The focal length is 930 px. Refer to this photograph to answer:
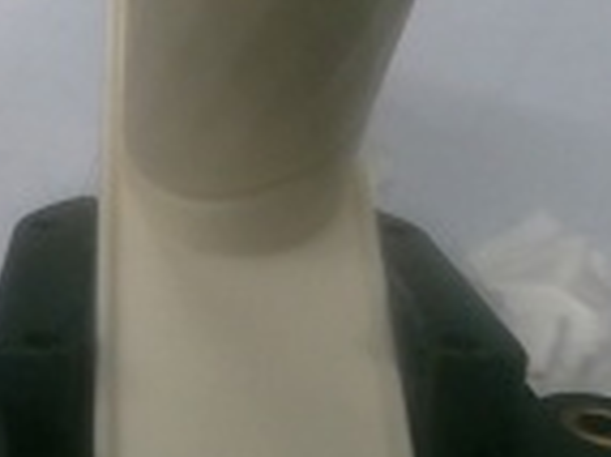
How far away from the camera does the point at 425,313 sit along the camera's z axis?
0.289ft

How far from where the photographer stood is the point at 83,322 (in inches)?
3.24

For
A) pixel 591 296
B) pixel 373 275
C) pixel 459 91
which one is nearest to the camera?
pixel 373 275

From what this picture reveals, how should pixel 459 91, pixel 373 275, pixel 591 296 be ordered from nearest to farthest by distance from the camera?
pixel 373 275 → pixel 591 296 → pixel 459 91

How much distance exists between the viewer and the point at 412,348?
8.6cm

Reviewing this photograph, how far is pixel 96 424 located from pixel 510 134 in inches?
5.36

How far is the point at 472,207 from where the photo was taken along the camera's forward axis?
0.19m

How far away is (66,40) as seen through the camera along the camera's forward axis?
0.23 meters

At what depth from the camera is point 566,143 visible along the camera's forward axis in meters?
0.19

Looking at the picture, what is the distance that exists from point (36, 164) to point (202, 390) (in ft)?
0.46

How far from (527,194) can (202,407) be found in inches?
4.66

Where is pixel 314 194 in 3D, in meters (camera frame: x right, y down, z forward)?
(0.000, -0.003, 0.096)

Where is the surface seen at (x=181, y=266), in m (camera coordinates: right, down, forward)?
(-0.012, 0.004, 0.090)

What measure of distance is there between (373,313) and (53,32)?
6.93 inches

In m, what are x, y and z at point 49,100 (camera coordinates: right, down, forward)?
(-0.063, -0.032, 0.222)

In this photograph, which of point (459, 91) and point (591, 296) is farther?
point (459, 91)

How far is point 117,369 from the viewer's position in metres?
0.08

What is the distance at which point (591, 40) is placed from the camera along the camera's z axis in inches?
8.27

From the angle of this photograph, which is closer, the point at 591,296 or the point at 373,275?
the point at 373,275

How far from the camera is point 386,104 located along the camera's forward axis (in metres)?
0.21

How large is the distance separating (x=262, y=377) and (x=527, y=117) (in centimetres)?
12.9

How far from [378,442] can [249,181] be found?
0.092 feet
